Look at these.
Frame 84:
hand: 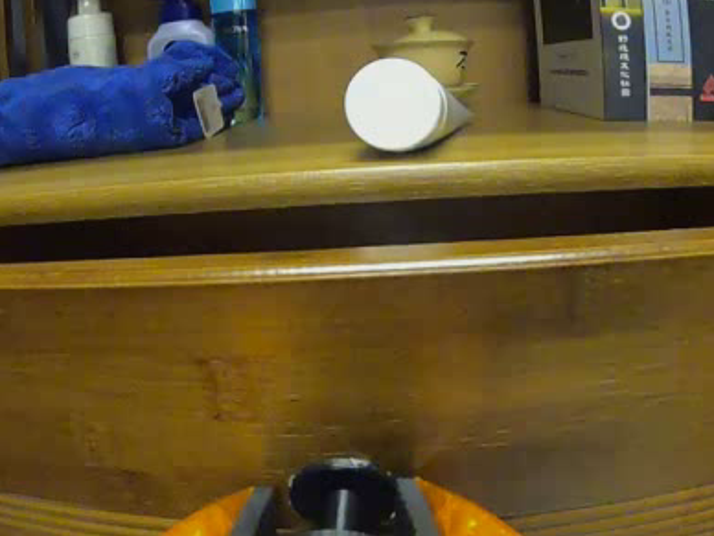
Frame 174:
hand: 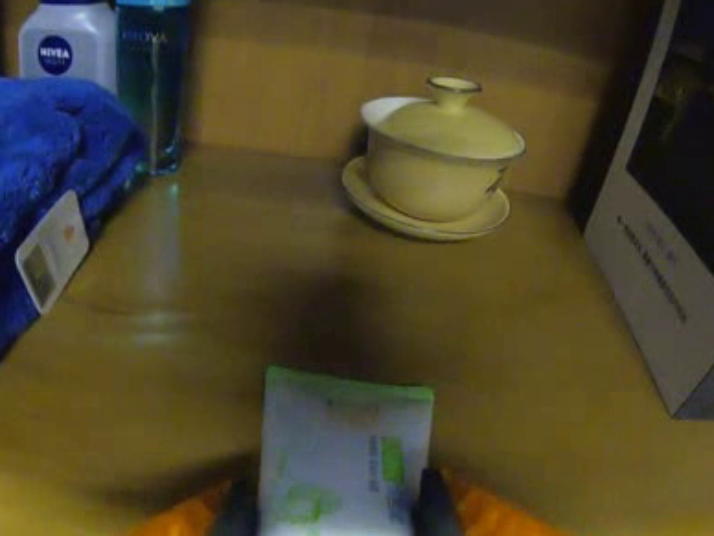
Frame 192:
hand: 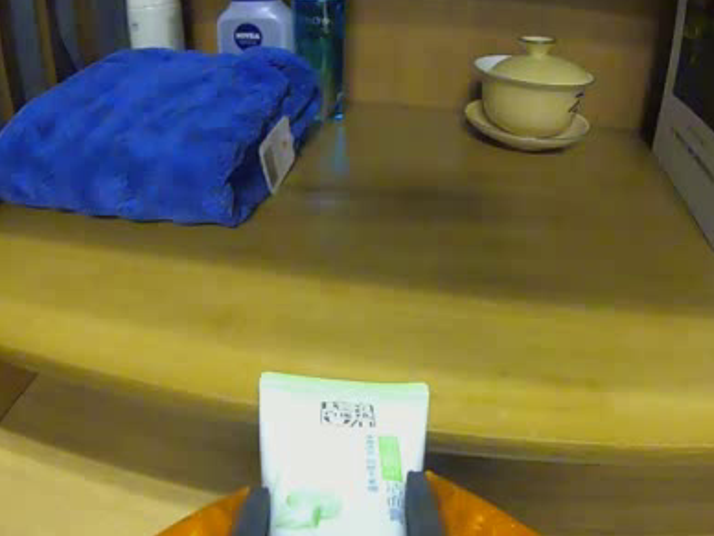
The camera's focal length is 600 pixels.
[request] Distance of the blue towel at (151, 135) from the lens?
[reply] About 31.5 centimeters from the camera.
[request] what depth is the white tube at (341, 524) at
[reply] Roughly 13.3 centimeters from the viewpoint.
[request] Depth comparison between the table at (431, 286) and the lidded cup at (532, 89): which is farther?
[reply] The lidded cup.
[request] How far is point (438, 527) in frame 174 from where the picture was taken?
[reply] It's 12.0 centimeters away.
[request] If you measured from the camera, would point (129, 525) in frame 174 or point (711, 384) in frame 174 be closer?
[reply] Point (129, 525) in frame 174, I think.
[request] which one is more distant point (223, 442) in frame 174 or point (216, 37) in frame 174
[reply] That would be point (216, 37) in frame 174.
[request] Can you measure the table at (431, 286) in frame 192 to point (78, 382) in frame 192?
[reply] approx 17.1 centimeters
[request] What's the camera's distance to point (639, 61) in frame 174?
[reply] Somewhere near 35.6 centimeters.
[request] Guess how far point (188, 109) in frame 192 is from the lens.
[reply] Somewhere near 34.1 centimeters.
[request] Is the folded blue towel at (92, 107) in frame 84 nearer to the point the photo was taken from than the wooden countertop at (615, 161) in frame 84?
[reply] No.
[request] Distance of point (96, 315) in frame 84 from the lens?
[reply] It's 13.1 centimeters away.
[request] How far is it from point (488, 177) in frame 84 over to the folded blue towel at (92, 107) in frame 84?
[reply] 25.8 centimeters or so.
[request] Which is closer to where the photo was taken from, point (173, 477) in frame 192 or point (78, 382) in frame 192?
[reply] Point (78, 382) in frame 192, I think.
